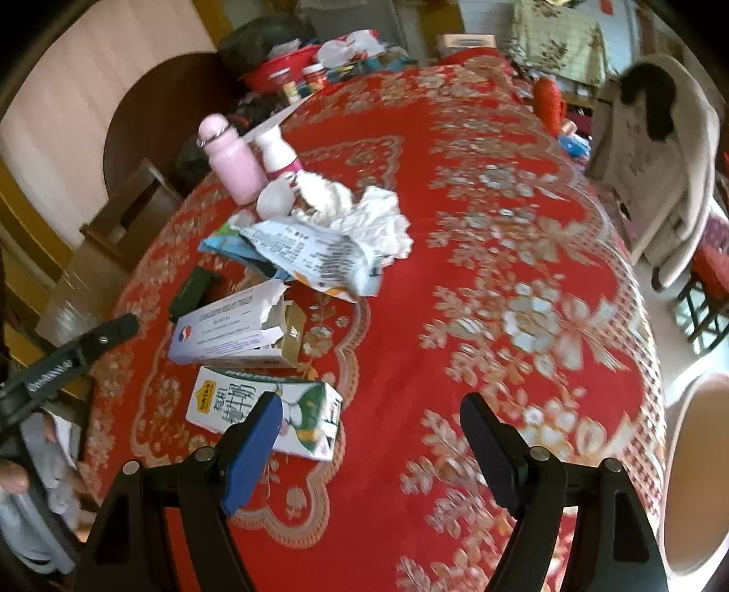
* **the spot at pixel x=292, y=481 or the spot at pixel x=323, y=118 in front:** spot at pixel x=292, y=481
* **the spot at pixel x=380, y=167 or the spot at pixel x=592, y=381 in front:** spot at pixel x=592, y=381
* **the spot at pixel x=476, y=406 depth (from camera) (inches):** 4
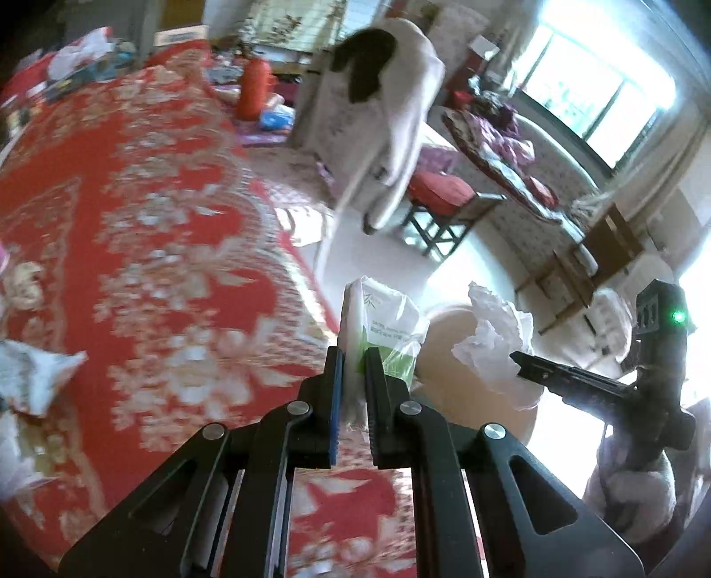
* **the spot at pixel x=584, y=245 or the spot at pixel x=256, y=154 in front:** spot at pixel x=256, y=154
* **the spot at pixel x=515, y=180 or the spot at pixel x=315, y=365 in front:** spot at pixel x=315, y=365
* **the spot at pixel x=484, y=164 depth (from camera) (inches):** 74
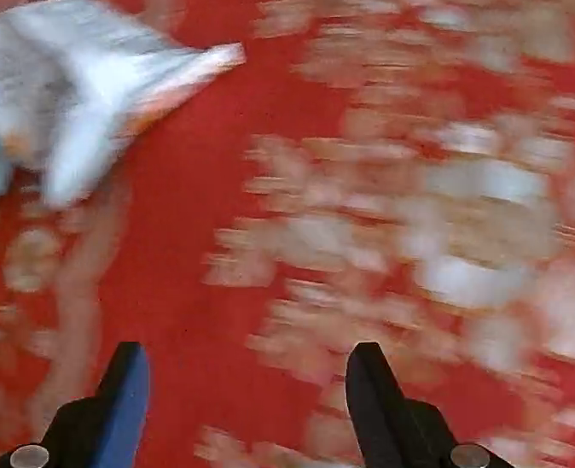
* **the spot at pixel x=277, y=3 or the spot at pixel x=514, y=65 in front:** spot at pixel x=514, y=65
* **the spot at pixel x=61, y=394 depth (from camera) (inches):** 7
